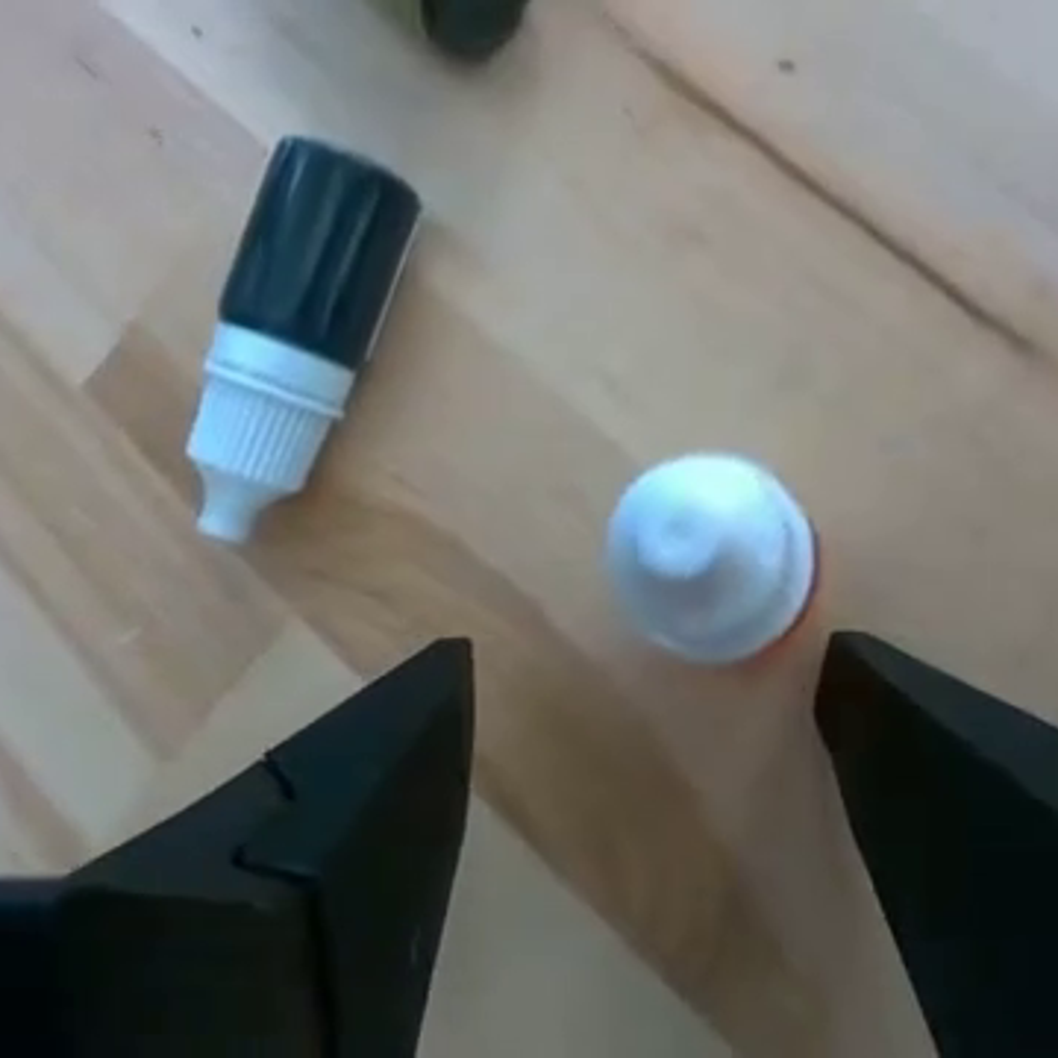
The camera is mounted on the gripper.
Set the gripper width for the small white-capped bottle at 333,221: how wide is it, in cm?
1.6 cm.
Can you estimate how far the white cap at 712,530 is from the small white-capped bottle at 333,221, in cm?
5.2 cm.
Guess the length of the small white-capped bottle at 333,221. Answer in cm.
4.5 cm.
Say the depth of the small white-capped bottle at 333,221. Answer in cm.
10.2 cm.
